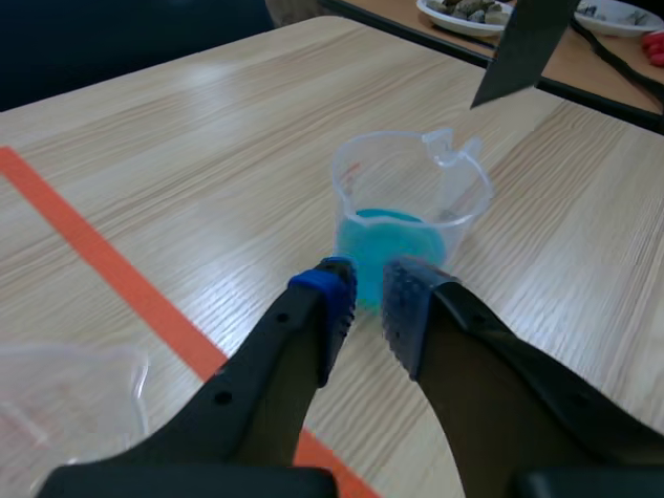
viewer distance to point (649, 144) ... 45.8 cm.
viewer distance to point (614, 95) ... 53.0 cm.
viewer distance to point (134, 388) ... 23.5 cm.
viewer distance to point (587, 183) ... 39.7 cm.
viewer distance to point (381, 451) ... 21.8 cm.
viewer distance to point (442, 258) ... 26.2 cm.
